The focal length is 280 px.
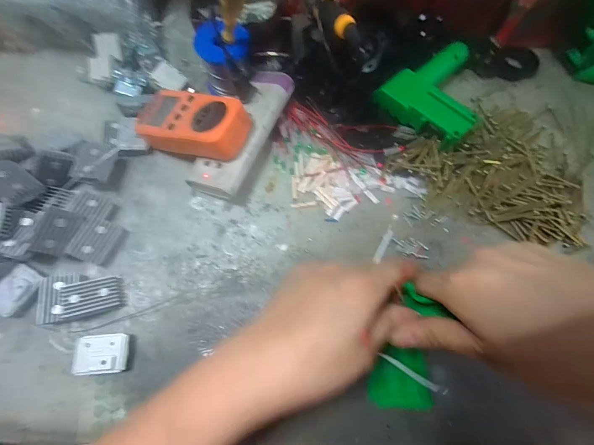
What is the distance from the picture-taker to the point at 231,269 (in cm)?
29.9

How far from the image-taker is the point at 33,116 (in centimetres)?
35.5

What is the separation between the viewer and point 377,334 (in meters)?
0.17

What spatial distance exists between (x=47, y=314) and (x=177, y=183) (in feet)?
0.58

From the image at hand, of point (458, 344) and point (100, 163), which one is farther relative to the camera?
point (100, 163)

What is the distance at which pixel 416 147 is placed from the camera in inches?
13.14

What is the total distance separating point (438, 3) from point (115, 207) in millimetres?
488

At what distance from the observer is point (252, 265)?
0.30 m

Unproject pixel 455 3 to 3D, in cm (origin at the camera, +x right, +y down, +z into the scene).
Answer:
(21.6, -29.8, 37.7)

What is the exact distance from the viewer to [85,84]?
376 mm

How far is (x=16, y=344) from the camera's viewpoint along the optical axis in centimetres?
26.9

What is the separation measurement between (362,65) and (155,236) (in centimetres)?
33.2

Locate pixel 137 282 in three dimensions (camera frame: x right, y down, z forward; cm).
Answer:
(-16.9, 6.3, 29.3)

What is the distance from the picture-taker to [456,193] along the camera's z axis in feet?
1.07

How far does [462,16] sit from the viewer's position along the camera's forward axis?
15.33 inches

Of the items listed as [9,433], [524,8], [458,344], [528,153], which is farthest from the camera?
[524,8]

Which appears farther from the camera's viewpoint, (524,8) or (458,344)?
(524,8)

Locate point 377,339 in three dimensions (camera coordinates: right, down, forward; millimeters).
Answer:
(49, 71, 168)

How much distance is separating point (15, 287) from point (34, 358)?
2.80 inches

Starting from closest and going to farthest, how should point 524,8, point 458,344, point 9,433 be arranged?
point 458,344, point 9,433, point 524,8

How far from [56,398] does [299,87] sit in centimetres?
42.4

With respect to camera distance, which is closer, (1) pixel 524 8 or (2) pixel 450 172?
(2) pixel 450 172

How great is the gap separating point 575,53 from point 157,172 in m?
0.56
